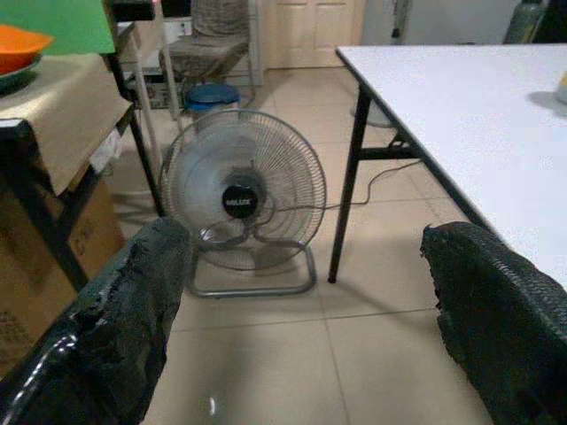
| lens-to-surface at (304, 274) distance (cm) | 113.4 |
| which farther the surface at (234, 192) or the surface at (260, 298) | surface at (260, 298) |
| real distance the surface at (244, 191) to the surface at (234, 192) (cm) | 2.4 |
